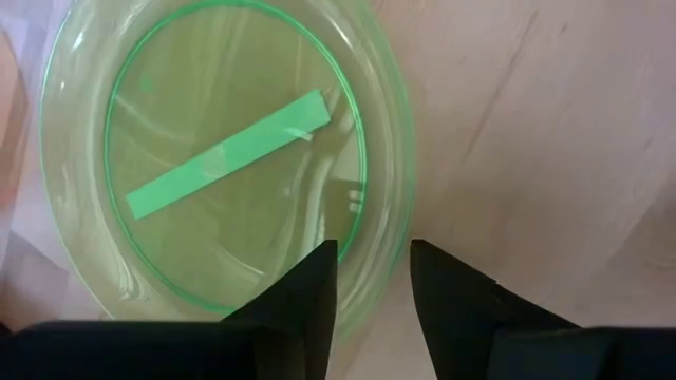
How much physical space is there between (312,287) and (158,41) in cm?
12.7

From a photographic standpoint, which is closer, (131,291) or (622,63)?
(622,63)

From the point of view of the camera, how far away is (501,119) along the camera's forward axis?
0.348 ft

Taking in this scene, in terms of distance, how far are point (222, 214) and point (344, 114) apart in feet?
0.215

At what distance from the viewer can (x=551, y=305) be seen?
0.109 m

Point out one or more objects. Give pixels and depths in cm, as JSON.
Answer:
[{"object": "green strip", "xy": [228, 153], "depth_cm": 13.7}]

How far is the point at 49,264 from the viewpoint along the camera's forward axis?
0.178m

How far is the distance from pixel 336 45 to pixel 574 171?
3.39 inches

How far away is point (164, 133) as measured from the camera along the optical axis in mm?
145

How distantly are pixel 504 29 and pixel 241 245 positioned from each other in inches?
4.76

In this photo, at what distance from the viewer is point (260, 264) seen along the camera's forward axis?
138 mm

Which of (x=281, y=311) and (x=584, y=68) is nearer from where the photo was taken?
(x=281, y=311)

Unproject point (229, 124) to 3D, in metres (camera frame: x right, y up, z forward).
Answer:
(-0.044, 0.027, 0.135)

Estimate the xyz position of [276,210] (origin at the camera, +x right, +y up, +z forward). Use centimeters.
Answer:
(-2.5, -0.7, 13.3)

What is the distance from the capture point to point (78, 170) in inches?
6.38

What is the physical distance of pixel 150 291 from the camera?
0.517ft

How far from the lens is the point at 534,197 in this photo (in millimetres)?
106

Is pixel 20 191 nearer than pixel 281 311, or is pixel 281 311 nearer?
pixel 281 311
